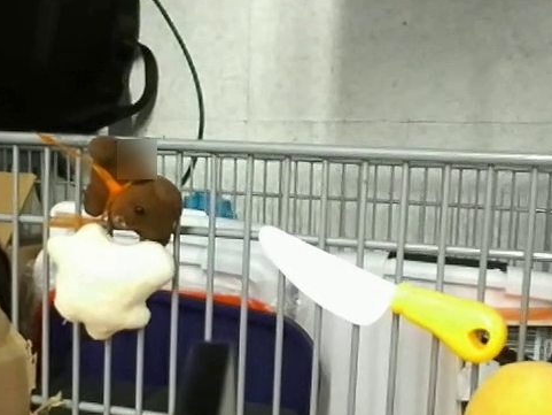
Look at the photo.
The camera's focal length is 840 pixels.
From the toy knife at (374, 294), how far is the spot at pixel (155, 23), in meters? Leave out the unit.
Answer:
0.92
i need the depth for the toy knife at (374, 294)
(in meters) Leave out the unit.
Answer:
0.41
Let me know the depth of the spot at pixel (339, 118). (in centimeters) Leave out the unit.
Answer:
115
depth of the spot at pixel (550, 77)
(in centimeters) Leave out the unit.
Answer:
107
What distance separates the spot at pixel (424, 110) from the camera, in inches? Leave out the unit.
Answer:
44
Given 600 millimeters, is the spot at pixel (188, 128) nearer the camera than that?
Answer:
No.
